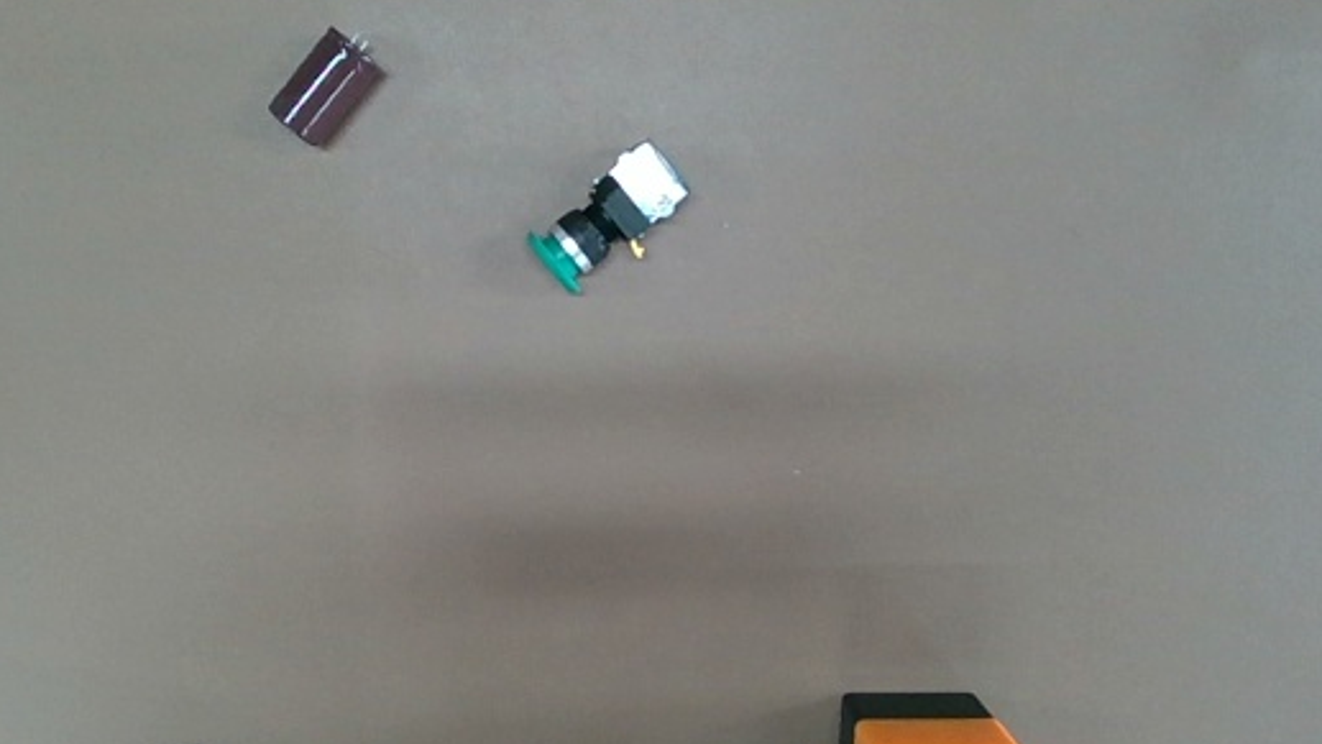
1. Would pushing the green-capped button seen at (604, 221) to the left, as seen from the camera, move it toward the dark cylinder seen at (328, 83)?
Yes
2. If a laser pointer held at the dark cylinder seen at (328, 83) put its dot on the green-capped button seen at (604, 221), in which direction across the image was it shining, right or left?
Right
